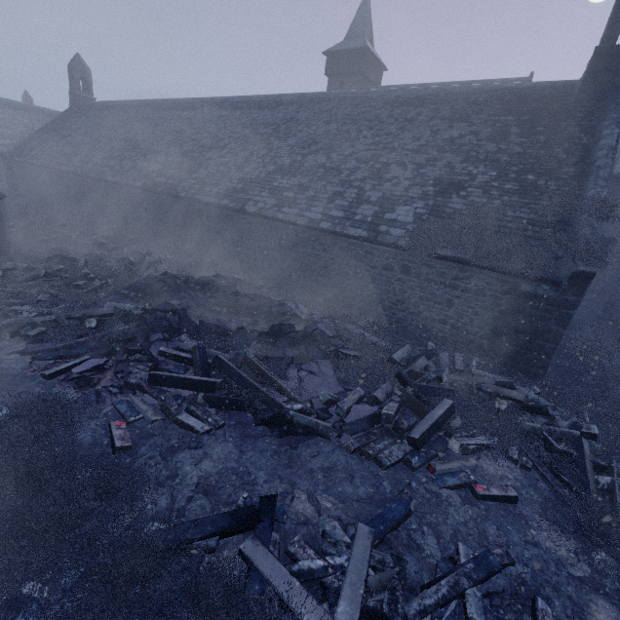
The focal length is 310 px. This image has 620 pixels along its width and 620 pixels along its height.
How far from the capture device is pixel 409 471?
513 cm

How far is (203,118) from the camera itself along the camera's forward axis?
68.2ft

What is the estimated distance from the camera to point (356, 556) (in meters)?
3.60

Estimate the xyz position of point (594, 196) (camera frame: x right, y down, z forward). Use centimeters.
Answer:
(761, -304, 834)

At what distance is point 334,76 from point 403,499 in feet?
108

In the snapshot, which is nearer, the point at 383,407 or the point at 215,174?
the point at 383,407

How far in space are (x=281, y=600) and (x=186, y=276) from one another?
9.52m

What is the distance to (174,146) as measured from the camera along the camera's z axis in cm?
1934

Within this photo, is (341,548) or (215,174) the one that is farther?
(215,174)

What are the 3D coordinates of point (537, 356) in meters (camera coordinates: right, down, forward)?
(5.93, 1.21, 8.11)

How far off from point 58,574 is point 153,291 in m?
7.31

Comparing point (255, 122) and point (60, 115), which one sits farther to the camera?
point (60, 115)

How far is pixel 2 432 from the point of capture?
14.4 ft

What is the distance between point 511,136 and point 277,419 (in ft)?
39.8

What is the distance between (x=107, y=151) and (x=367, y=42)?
22.1 m

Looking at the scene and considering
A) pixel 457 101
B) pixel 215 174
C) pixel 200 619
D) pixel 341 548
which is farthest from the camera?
pixel 215 174

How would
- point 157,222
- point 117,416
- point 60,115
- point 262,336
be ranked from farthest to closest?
1. point 60,115
2. point 157,222
3. point 262,336
4. point 117,416

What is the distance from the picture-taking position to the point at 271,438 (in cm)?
537

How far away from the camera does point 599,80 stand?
10.4 m

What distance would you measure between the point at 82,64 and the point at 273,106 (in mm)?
26759

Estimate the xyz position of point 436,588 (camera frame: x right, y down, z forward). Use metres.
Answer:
(1.38, 3.05, 3.41)

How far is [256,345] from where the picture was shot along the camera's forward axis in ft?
25.3

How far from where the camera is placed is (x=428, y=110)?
13171mm
